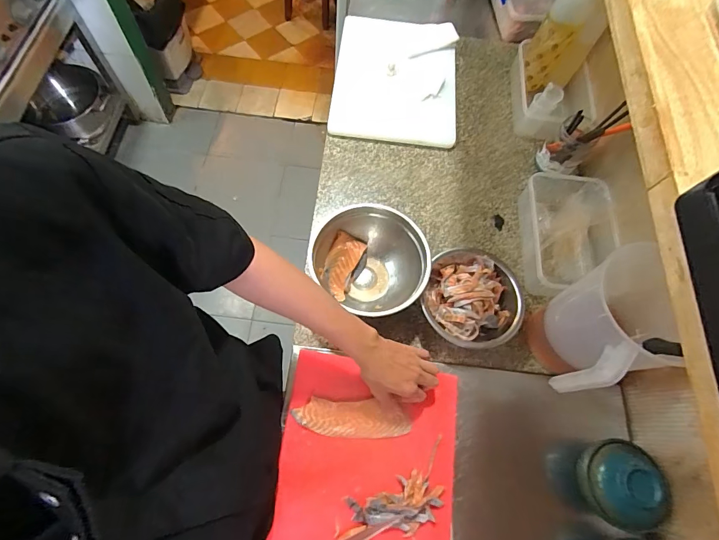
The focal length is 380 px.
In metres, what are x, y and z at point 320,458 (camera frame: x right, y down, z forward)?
(-0.064, 0.303, 0.615)

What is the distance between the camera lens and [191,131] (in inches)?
81.74

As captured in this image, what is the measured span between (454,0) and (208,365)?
4.357 feet

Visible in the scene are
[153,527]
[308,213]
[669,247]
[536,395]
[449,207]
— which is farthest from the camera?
[308,213]

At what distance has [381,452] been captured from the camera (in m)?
0.622

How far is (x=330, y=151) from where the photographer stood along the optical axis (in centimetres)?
88.8

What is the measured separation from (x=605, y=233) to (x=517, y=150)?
0.919ft

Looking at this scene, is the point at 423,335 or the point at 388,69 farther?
the point at 388,69

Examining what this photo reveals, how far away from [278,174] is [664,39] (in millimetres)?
1890

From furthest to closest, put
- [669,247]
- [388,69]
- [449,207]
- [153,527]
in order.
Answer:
[388,69], [449,207], [153,527], [669,247]

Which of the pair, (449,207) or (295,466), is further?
(449,207)

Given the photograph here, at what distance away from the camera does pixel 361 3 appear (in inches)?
48.09

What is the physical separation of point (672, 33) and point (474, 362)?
56.8 cm

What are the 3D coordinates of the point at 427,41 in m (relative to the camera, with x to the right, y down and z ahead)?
(0.180, -0.616, 1.023)

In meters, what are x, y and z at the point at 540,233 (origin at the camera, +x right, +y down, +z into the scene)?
(0.363, -0.074, 0.779)

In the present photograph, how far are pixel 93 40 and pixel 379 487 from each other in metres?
2.171

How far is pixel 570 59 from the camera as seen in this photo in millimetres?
936

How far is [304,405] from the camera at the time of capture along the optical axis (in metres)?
0.638

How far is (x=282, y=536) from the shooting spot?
542 mm

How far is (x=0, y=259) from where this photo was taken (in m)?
0.196

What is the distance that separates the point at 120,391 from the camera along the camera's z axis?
27.7 centimetres

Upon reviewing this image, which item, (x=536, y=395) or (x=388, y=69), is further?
(x=388, y=69)

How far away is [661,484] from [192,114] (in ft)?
7.829
